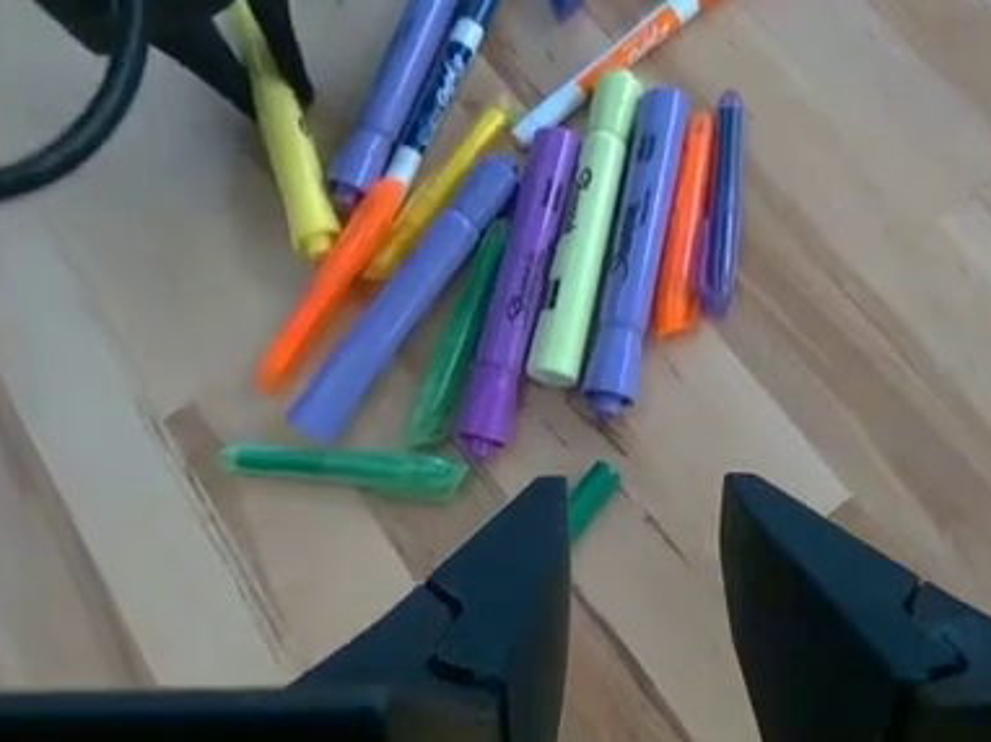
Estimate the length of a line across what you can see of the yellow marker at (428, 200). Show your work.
Real size ~ 8.9 cm
Opposite edges: (368, 279), (507, 99)
Size in pixels = sqrt((507 - 368)**2 + (279 - 99)**2) = 227 px
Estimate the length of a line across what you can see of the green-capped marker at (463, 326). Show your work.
Real size ~ 8.4 cm
Opposite edges: (425, 444), (499, 220)
Size in pixels = sqrt((499 - 425)**2 + (444 - 220)**2) = 236 px
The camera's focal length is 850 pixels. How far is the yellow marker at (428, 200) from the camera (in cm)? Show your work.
Distance = focal length * real size / size in pixels = 850 * 8.9 / 227 = 33.3 cm
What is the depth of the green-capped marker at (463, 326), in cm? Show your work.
Distance = focal length * real size / size in pixels = 850 * 8.4 / 236 = 30.3 cm
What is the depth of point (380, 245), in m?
0.30
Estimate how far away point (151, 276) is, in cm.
31.7
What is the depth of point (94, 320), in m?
0.31
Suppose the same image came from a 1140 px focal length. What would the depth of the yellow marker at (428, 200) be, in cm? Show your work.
Distance = focal length * real size / size in pixels = 1140 * 8.9 / 227 = 44.7 cm
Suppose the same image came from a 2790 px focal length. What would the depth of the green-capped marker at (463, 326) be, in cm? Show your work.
Distance = focal length * real size / size in pixels = 2790 * 8.4 / 236 = 99.3 cm
